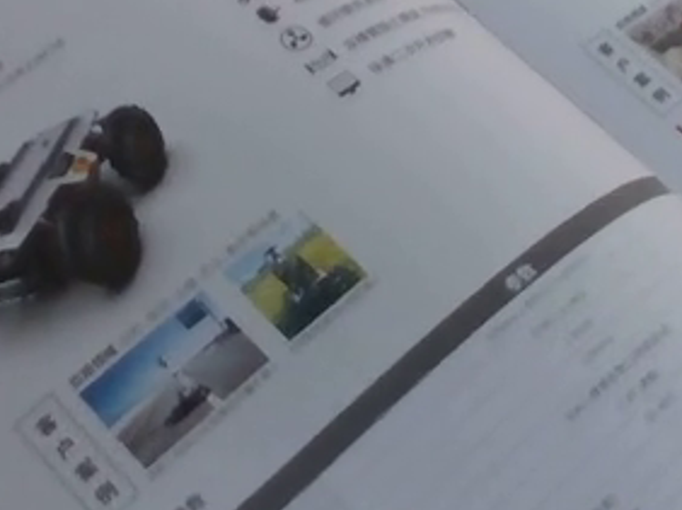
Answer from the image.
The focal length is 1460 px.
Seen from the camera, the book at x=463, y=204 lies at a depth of 42 centimetres.
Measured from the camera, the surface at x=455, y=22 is 47 centimetres away.
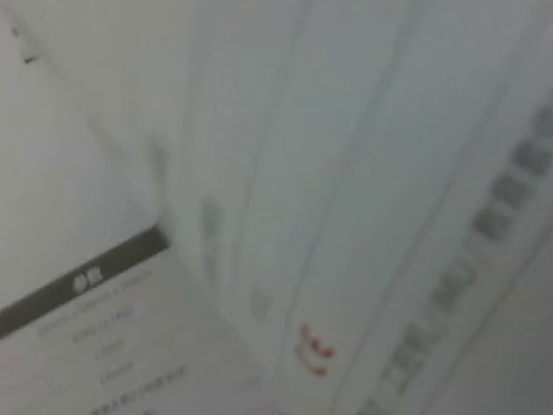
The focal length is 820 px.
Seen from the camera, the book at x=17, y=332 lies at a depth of 26 centimetres.
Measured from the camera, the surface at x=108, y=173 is 27 centimetres away.
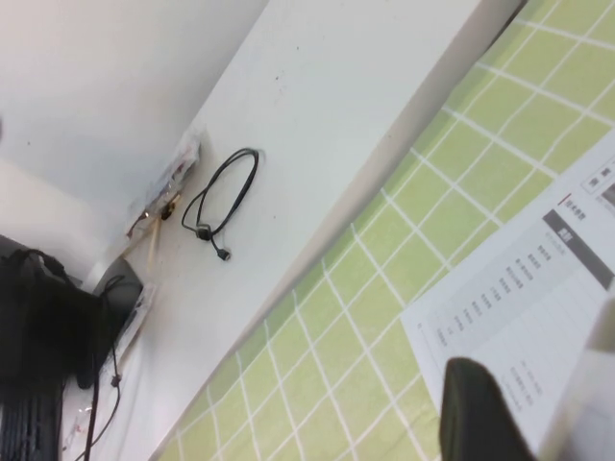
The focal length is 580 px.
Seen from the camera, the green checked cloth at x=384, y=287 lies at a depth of 43 centimetres.
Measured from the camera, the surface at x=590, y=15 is 40 centimetres away.
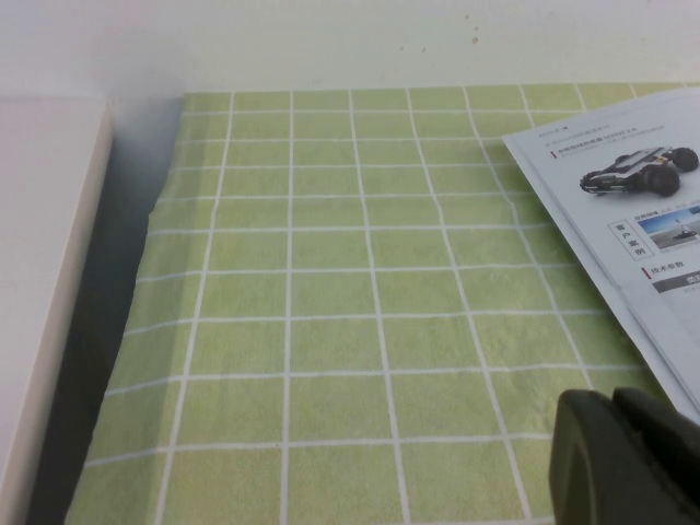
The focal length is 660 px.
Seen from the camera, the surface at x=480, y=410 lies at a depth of 32 centimetres.
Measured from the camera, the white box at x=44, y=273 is 40 centimetres away.
